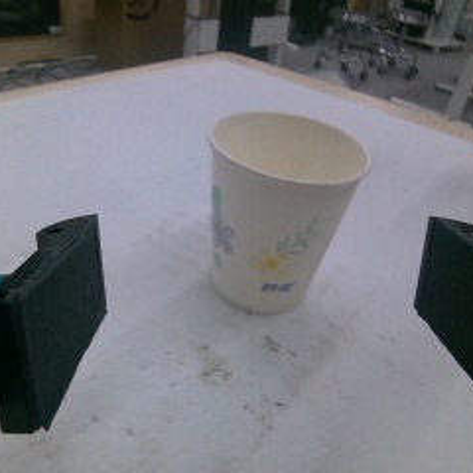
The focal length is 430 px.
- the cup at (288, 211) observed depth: 17.0 centimeters.
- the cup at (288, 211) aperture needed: 5.8 centimeters.
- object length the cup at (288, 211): 9.6 centimeters.
